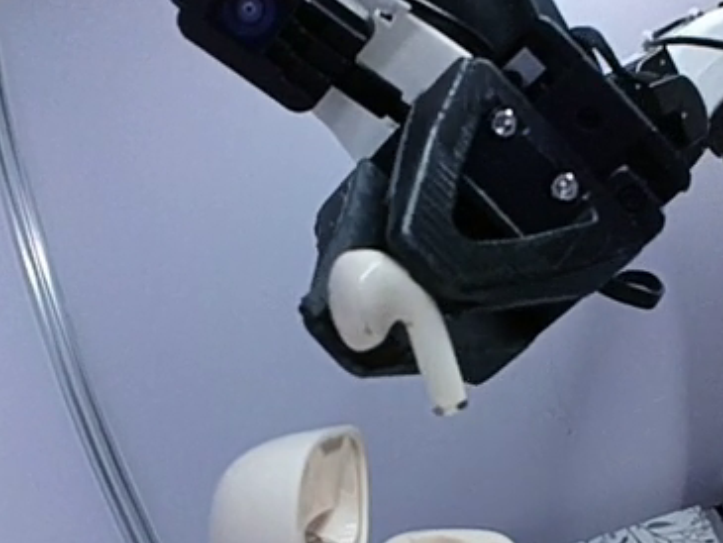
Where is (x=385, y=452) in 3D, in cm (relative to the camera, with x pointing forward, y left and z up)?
(74.8, -2.5, -20.5)

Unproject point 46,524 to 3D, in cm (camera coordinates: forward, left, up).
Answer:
(70.9, 38.3, -28.8)

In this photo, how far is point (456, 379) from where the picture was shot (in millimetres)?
109

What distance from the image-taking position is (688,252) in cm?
65.2

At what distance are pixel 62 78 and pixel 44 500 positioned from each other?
0.536 metres

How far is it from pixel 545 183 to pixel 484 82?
0.094 ft

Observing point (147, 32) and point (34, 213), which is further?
point (34, 213)

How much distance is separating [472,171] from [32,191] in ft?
2.783

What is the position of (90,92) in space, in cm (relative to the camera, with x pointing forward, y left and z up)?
(82.0, 35.6, 23.6)

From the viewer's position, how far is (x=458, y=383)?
109 millimetres

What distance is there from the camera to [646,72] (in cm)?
28.8

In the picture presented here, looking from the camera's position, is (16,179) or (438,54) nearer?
(438,54)

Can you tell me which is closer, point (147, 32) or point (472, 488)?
point (472, 488)

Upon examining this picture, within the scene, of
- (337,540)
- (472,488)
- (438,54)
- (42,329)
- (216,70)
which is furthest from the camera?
(42,329)

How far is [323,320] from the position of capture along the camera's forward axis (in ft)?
0.378

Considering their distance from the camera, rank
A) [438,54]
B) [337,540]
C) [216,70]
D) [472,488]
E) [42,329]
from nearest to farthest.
1. [337,540]
2. [438,54]
3. [472,488]
4. [216,70]
5. [42,329]

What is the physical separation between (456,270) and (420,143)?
0.035 meters

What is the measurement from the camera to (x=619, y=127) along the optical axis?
0.165 m

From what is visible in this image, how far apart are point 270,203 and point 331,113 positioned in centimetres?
56.9

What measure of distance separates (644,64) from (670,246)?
0.417m

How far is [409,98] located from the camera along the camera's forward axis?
197 mm

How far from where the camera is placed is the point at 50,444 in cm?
76.9

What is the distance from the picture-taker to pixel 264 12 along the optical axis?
6.90 inches
